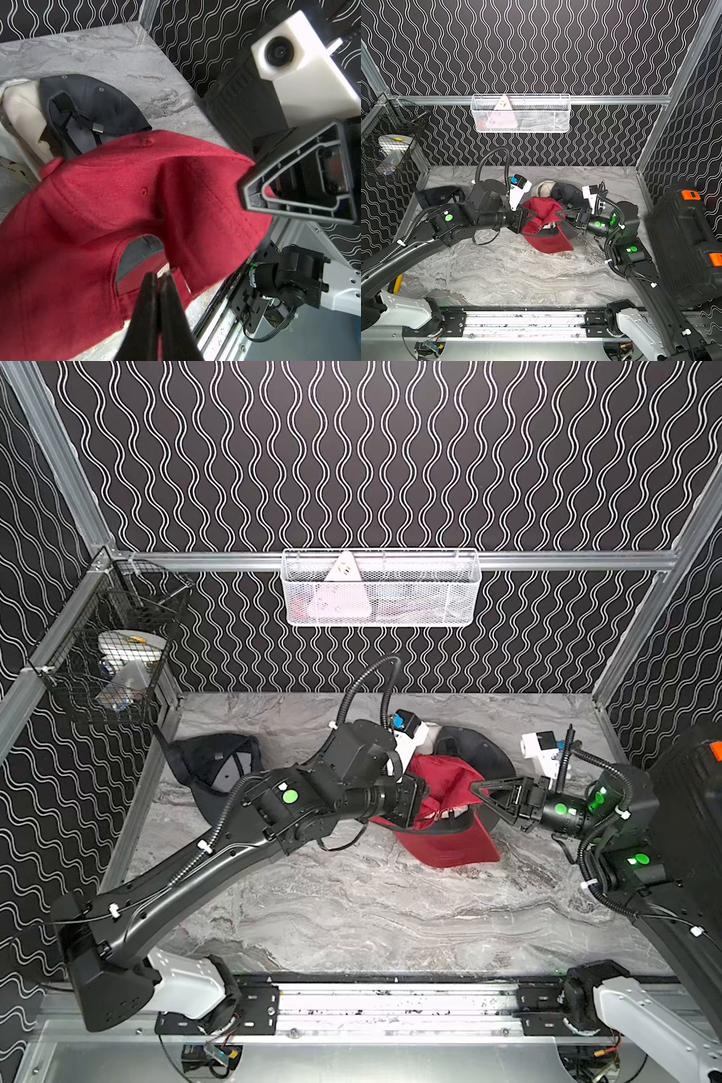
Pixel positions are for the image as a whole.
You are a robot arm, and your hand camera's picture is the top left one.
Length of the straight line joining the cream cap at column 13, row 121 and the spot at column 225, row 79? I'd say 0.472 metres.
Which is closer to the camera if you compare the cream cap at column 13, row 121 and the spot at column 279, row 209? The spot at column 279, row 209 is nearer.
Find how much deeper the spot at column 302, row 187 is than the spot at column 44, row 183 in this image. I'd say 0.051 metres.
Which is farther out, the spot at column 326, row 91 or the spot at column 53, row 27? My answer is the spot at column 53, row 27.
